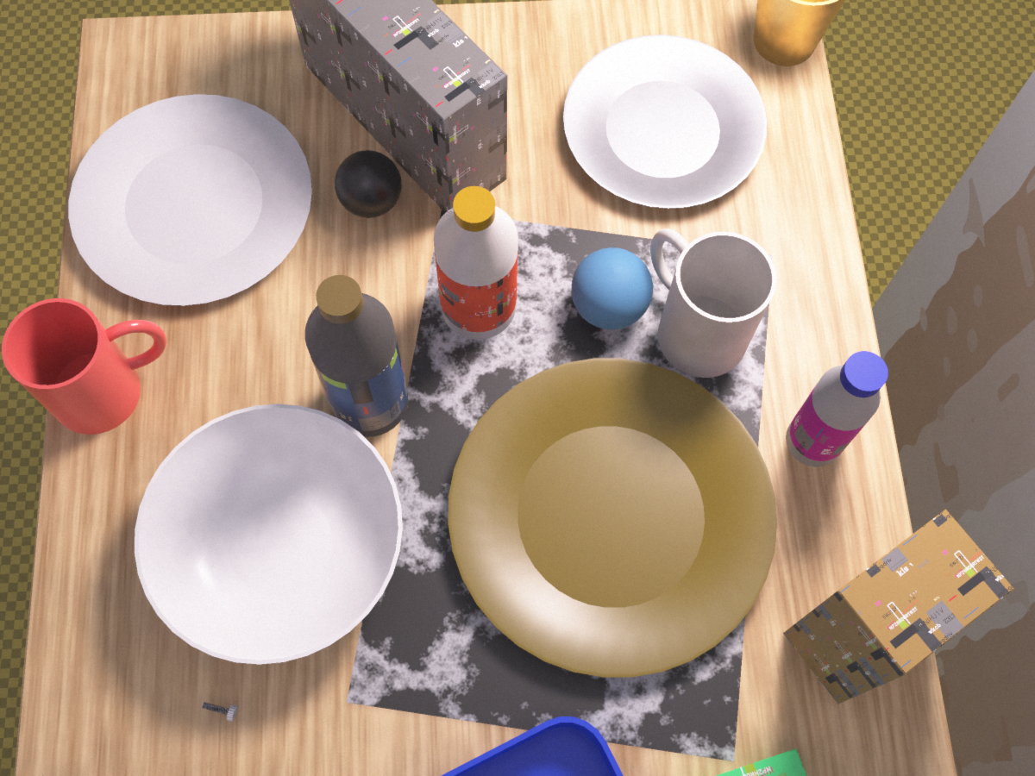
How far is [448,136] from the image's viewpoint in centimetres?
91.7

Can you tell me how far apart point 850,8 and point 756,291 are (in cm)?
139.4

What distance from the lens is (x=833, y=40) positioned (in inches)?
82.91

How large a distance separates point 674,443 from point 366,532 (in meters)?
0.254

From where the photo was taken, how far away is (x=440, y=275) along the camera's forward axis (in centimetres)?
91.9

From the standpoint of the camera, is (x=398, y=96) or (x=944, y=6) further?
(x=944, y=6)

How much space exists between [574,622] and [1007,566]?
0.748 meters

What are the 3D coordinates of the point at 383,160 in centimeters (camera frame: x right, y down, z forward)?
(-11.2, -19.0, 99.7)

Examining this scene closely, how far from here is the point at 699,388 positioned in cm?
96.1

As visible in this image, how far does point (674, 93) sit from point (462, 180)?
0.228 m

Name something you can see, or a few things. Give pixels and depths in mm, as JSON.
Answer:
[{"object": "ball", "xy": [367, 184], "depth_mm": 986}, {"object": "bottle", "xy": [837, 409], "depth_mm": 856}]

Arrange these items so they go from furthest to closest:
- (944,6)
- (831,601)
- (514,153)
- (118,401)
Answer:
(944,6), (514,153), (118,401), (831,601)

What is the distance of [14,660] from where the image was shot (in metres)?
1.701

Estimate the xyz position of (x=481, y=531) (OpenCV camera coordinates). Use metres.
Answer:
(-0.028, 0.111, 0.922)

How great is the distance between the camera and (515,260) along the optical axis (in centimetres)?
90.7

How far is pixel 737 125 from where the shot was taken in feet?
3.480

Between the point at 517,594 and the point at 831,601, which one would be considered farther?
the point at 517,594

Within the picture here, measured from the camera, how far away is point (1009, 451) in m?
1.398
